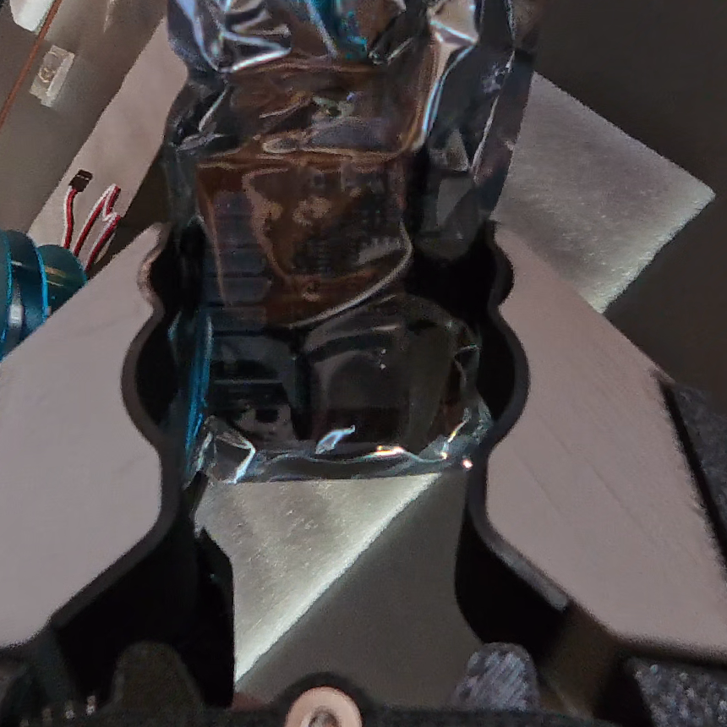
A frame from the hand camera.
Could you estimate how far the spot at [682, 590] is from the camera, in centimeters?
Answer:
7.0
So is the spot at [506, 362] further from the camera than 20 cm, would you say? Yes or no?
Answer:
No.
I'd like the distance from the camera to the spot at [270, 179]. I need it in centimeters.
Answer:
11.4
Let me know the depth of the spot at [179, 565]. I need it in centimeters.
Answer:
7.5
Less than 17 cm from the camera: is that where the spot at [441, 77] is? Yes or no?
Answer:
Yes.
